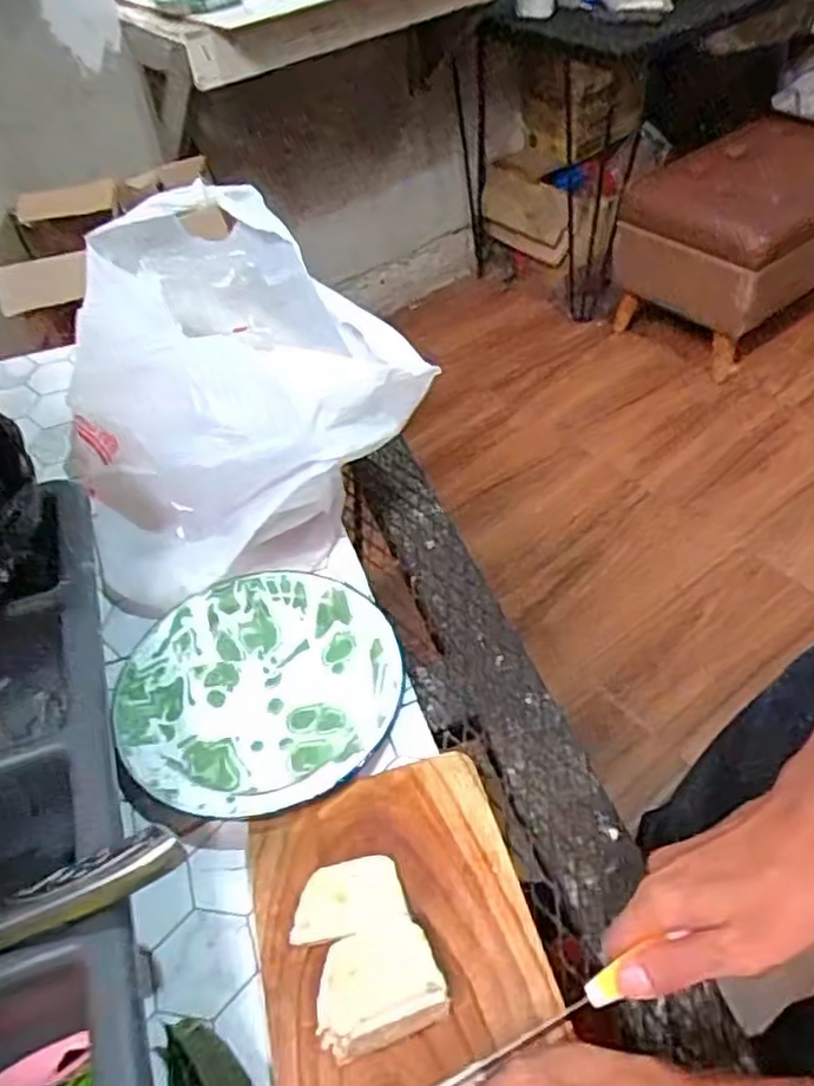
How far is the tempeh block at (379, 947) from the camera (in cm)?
44.5
